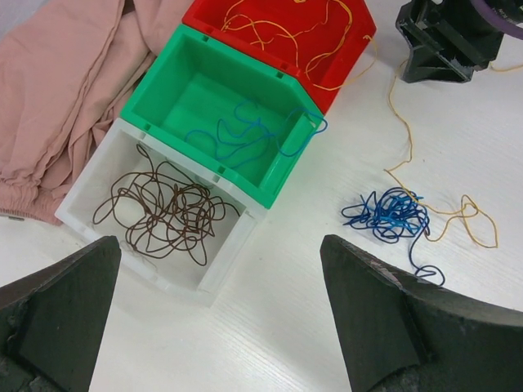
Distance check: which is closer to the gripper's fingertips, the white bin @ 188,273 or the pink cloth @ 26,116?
The white bin.
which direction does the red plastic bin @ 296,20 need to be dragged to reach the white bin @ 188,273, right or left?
Left.
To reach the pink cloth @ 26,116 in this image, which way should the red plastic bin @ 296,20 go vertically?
Down.
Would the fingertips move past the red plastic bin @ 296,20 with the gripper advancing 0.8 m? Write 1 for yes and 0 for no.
1
